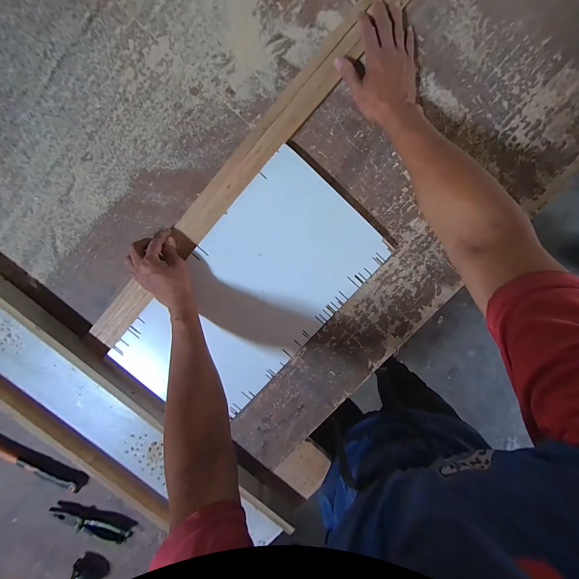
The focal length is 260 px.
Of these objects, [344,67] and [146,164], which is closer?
[344,67]

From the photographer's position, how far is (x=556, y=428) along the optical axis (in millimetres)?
187

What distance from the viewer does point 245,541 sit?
0.25m

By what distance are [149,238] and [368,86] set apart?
0.45 meters

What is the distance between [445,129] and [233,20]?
401mm

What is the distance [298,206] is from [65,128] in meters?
0.43

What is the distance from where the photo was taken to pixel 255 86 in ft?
1.44

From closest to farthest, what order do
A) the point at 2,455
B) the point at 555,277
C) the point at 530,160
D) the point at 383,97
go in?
1. the point at 555,277
2. the point at 383,97
3. the point at 530,160
4. the point at 2,455

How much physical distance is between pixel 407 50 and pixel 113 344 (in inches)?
28.76

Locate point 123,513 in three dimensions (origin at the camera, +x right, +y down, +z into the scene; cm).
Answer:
(-35.8, 48.4, 55.2)

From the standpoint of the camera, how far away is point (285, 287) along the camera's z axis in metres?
0.48

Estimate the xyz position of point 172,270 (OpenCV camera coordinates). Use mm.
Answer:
(-197, -32, 430)

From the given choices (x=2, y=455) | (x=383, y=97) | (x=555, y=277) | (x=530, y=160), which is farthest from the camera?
(x=2, y=455)

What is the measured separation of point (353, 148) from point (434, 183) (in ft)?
0.63

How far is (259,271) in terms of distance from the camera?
47.2cm

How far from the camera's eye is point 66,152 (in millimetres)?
459

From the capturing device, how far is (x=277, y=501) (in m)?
0.57

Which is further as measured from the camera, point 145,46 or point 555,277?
point 145,46

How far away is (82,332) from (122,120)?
0.40m

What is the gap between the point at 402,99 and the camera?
403 mm

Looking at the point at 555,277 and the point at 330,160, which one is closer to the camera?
the point at 555,277

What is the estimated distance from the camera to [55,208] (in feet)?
1.55

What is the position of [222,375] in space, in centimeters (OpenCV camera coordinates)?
(-13.0, 16.6, 49.5)
